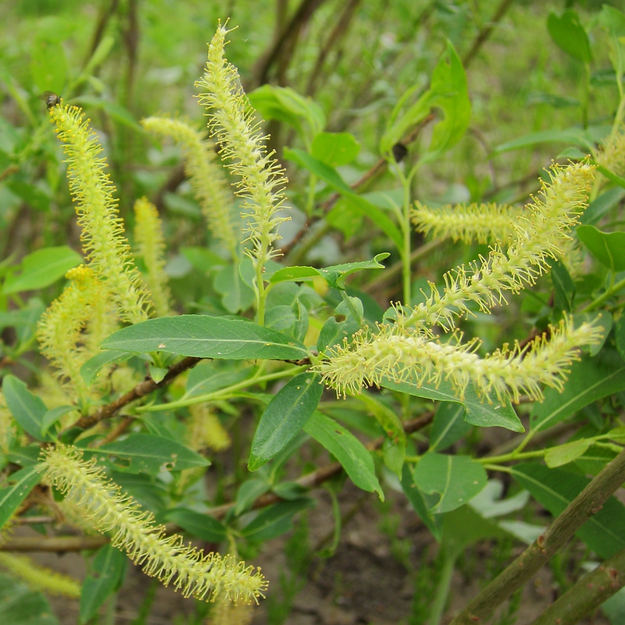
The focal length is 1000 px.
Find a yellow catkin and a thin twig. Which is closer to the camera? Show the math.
Yellow catkin: pixel (455, 362), depth ≈ 16.0 cm
Thin twig: pixel (138, 393), depth ≈ 20.8 cm
Compare the depths: 16.0 < 20.8
Answer: yellow catkin
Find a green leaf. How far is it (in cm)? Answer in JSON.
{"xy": [205, 338], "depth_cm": 18.8}
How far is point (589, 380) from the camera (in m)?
0.226
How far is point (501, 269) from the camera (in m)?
0.175
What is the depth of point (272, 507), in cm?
26.8
